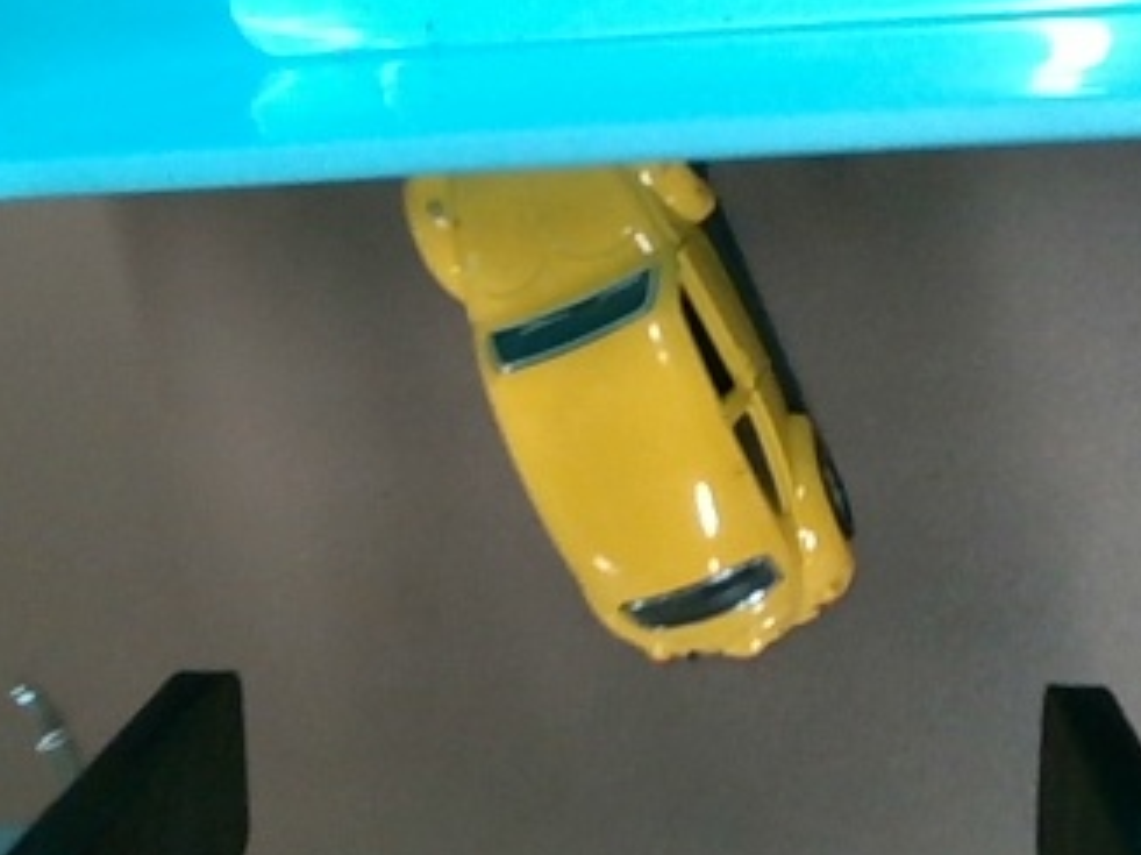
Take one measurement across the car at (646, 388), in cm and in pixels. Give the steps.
Actual span ≈ 4.9 cm
Opposite edges: (511, 450), (768, 333)
Span in pixels = sqrt((768 - 511)^2 + (450 - 333)^2) = 282 px
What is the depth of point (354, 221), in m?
0.25
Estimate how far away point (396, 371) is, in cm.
25.1
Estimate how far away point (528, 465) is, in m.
0.22
